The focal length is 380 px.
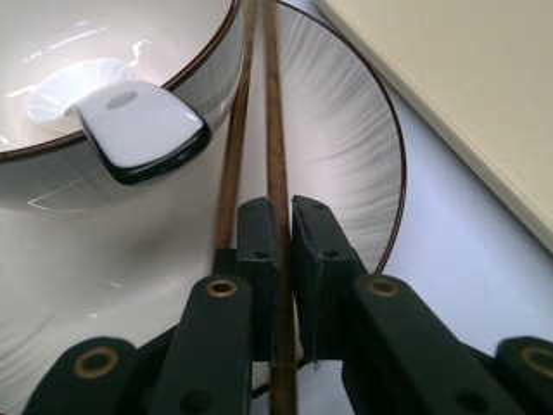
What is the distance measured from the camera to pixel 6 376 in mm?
105

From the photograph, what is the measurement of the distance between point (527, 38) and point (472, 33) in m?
0.025

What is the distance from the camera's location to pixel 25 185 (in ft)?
0.275

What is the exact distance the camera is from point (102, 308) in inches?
5.01

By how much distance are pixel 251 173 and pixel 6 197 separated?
8.6cm

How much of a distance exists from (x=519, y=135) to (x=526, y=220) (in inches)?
1.74

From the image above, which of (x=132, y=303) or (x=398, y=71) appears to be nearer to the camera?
(x=132, y=303)

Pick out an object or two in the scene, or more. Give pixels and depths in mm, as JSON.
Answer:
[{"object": "white spoon", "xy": [135, 130], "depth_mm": 59}]

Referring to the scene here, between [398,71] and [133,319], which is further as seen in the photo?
[398,71]

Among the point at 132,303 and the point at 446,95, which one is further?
the point at 446,95

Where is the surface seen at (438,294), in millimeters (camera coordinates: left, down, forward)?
(-57, 31, 139)

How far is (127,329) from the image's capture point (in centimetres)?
12.5

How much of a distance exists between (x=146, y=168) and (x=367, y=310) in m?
0.044

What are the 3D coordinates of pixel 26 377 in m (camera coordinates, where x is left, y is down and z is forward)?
(0.077, 0.052, 0.108)

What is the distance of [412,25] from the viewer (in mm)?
200

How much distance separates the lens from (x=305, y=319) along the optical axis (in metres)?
0.084

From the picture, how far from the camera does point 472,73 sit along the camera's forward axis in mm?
185

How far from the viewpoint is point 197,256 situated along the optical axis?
137 millimetres
